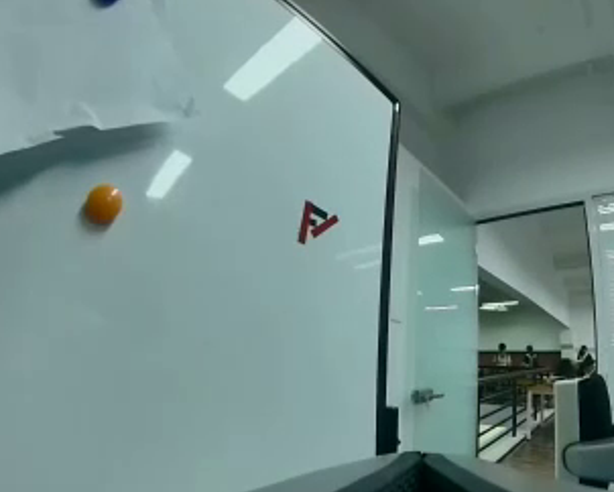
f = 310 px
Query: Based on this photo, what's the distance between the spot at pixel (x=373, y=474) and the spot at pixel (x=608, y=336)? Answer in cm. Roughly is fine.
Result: From the spot at pixel (x=373, y=474) to the spot at pixel (x=608, y=336) it is 235 cm.
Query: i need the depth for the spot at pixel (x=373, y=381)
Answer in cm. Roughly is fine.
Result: Relative to the camera, the spot at pixel (x=373, y=381) sits at a depth of 42 cm.
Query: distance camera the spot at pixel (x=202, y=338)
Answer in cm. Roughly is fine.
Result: Measured from the camera, the spot at pixel (x=202, y=338) is 30 cm away.
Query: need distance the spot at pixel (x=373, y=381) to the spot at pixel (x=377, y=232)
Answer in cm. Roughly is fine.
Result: Measured in 3D, the distance from the spot at pixel (x=373, y=381) to the spot at pixel (x=377, y=232) is 23 cm.
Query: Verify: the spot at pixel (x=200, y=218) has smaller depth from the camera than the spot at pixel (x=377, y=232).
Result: Yes
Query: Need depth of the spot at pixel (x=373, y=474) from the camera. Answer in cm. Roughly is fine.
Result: The range from the camera to the spot at pixel (x=373, y=474) is 8 cm.
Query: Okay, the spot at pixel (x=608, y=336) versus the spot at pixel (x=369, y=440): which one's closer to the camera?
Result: In the depth comparison of the spot at pixel (x=608, y=336) and the spot at pixel (x=369, y=440), the closer one is the spot at pixel (x=369, y=440).
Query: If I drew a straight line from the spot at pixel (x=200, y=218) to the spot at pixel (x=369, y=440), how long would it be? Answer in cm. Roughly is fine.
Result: The direct distance between the spot at pixel (x=200, y=218) and the spot at pixel (x=369, y=440) works out to 36 cm.
